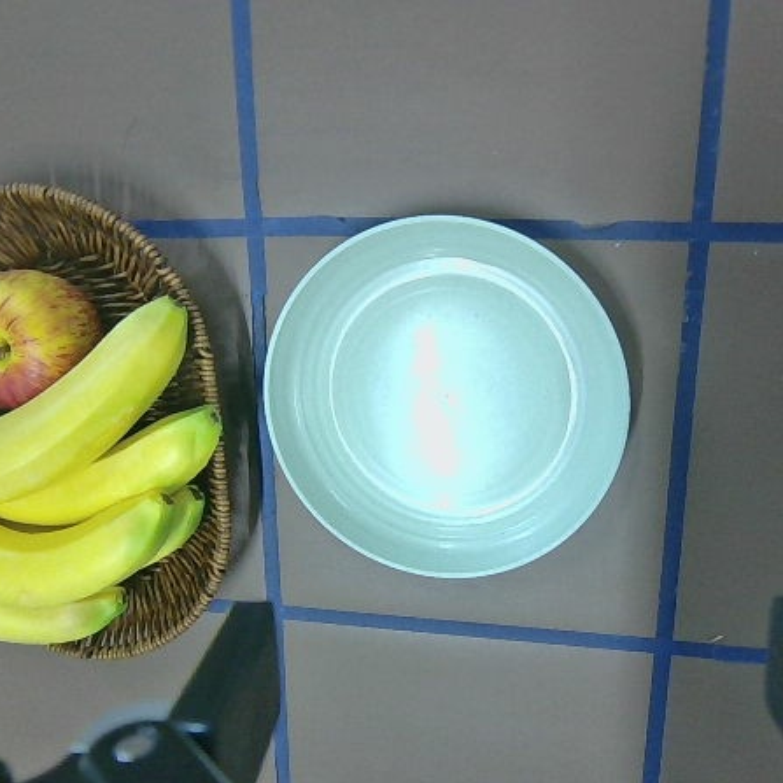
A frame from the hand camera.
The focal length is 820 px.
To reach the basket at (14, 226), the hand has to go left.
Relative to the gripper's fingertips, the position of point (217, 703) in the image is lower.
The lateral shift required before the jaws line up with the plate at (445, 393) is 3 centimeters to the left.
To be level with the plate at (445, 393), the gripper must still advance 30 centimeters.
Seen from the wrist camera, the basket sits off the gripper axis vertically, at 8 centimeters up.
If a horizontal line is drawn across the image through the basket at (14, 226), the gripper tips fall below it.
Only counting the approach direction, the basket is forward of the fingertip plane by 31 centimeters.
